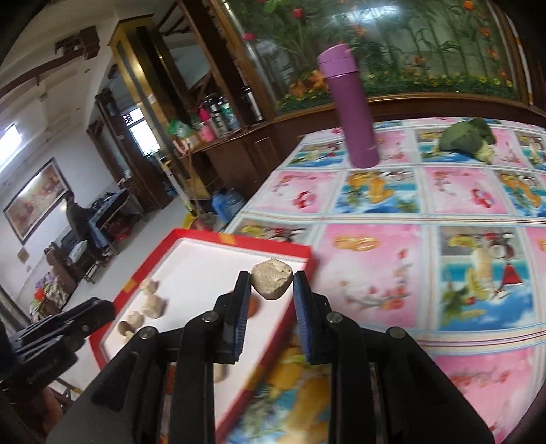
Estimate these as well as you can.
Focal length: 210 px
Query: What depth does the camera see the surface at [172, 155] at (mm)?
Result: 1979 mm
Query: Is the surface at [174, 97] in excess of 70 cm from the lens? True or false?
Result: true
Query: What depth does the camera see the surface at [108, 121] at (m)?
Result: 2.435 m
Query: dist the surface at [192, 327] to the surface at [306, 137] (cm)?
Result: 59.7 cm
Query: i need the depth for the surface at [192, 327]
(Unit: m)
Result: 0.070 m
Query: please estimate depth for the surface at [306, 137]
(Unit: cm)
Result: 57.1 cm
